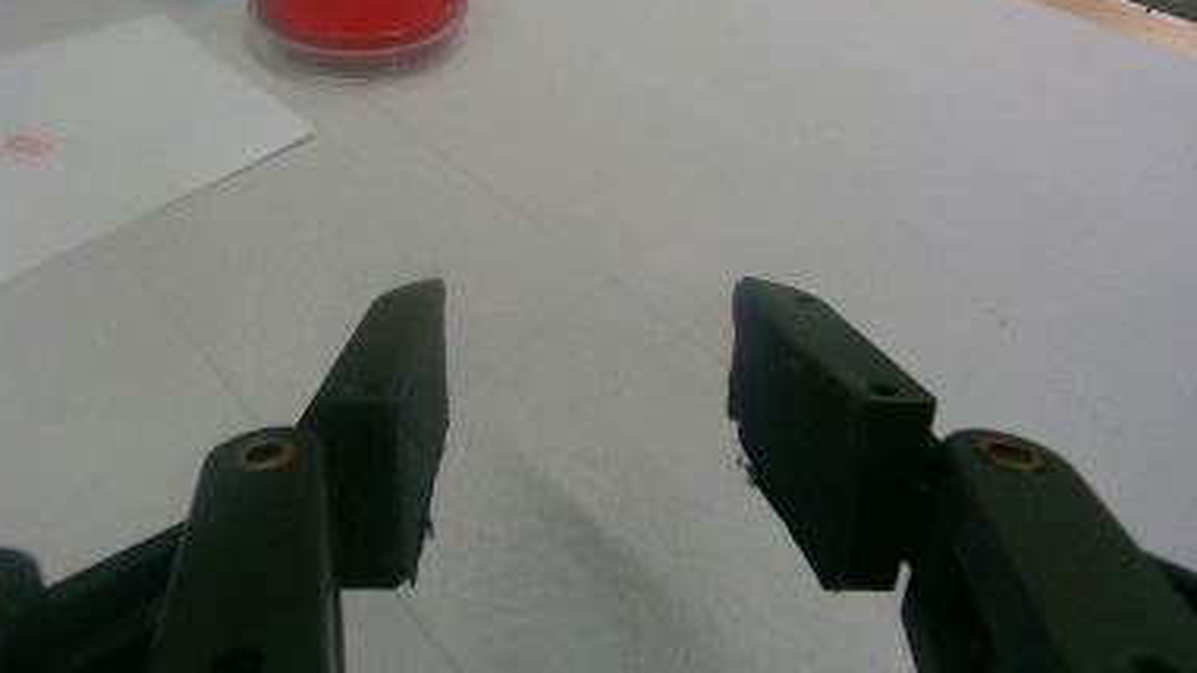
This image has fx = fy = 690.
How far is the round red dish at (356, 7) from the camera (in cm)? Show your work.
Real span ≈ 7.4 cm
Edge pixels: (252, 9), (463, 9)
Apparent span = 463 - 252 = 211 px
Depth = focal length · real span / apparent span = 690 · 7.4 / 211 = 24.2 cm
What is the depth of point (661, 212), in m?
0.205
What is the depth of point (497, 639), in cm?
12.3
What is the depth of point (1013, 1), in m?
0.321
